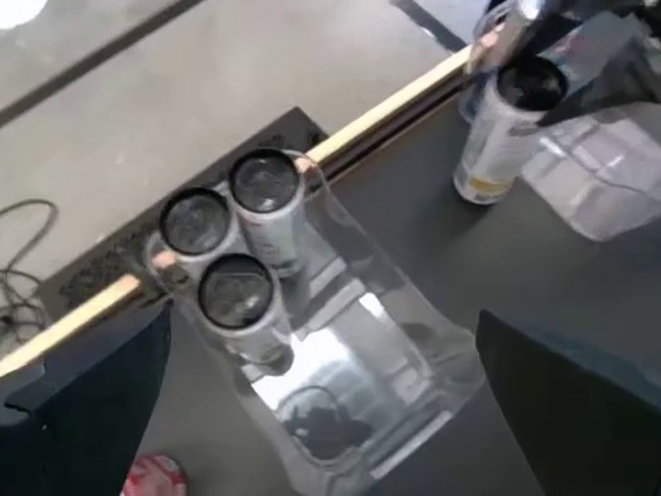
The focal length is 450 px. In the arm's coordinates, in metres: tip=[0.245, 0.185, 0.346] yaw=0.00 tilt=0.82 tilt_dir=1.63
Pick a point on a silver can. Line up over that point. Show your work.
Silver can: at (500, 131)
Going straight down, the gripper lands at: (321, 439)
Gap right in the image ≈ 0.151 m
Gap up in the image ≈ 0.217 m
Image right, in the arm's axes = (cos(yaw), sin(yaw)) = (cos(0.00), sin(0.00)) = (1.000, 0.000)
Image up, in the arm's axes = (-sin(yaw), cos(yaw)) = (0.000, 1.000)
Move = gap right * image right + gap up * image up = 0.151 * (1.000, 0.000) + 0.217 * (0.000, 1.000) = (0.151, 0.217) m
Goal = tip + move = (0.245, 0.185) + (0.151, 0.217) = (0.396, 0.402) m
Length of the move = sqrt(0.151^2 + 0.217^2) = 0.264 m
Lined up to begin with (within 0.02 m)? 0.264 >= 0.02, so no
